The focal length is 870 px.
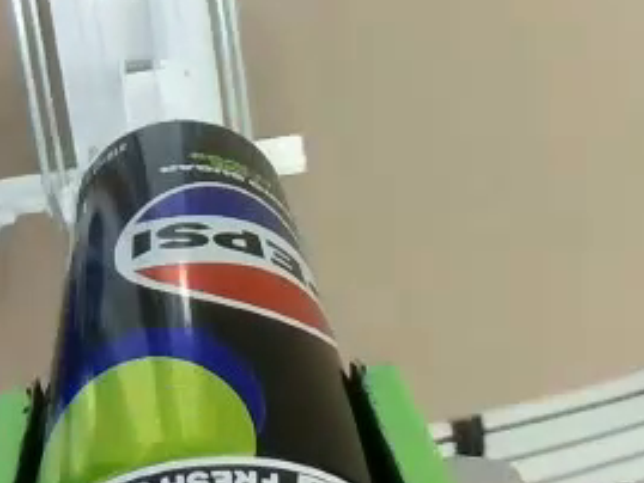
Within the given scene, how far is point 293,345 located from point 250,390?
1.5cm

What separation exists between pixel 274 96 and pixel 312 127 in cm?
2.2

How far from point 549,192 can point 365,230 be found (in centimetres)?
9.5

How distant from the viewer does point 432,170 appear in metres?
0.40

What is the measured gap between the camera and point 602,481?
2.217ft

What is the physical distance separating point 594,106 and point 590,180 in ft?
0.12

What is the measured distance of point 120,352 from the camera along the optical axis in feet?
0.41

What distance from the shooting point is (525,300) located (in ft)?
1.44

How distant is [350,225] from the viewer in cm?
40.3

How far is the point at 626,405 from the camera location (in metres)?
0.66

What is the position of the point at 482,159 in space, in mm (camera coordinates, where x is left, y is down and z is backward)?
(-76, -38, -406)

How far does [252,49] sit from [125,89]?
5.7cm

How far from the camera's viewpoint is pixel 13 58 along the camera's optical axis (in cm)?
33.9

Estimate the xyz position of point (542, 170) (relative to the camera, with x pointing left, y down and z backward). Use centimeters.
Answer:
(-10.8, -3.2, -41.5)

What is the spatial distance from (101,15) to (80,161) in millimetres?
63

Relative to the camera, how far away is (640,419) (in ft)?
2.18

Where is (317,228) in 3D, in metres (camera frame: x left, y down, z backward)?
(0.002, -0.006, -0.399)

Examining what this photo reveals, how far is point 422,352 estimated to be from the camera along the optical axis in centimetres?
43.5
